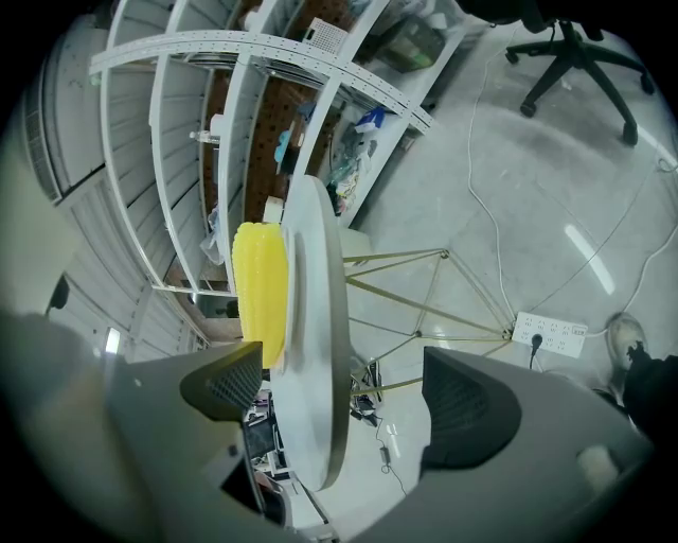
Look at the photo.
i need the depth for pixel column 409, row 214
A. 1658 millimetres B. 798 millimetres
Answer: B
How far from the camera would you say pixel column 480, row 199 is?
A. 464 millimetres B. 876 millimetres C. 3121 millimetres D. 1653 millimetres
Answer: A
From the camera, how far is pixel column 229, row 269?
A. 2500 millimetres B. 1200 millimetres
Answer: B
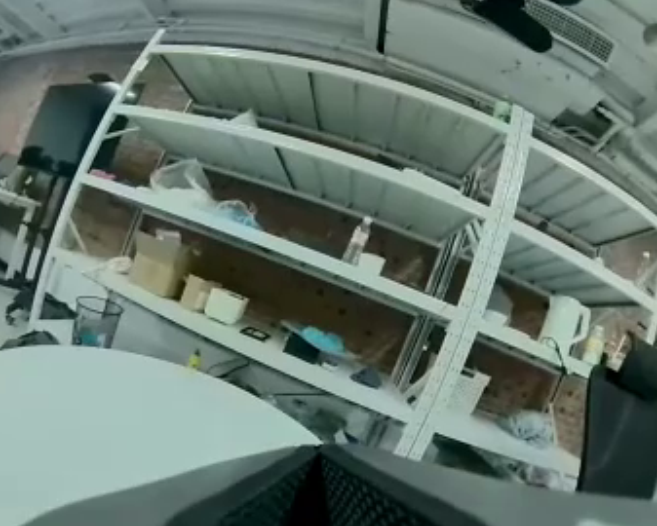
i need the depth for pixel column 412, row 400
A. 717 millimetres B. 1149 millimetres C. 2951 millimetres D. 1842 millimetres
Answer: B
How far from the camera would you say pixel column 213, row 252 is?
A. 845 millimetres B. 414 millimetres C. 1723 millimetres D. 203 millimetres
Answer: C
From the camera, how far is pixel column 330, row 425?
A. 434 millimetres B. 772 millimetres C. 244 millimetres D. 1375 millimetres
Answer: D
